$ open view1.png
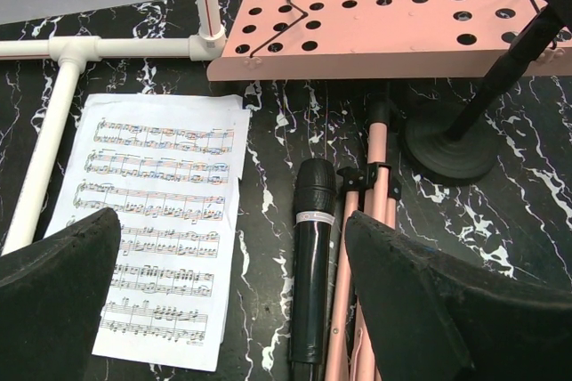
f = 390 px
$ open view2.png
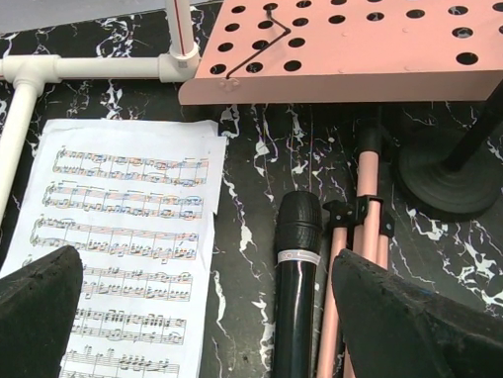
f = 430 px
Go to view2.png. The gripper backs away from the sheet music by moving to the right.
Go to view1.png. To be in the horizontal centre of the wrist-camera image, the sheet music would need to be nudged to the right.
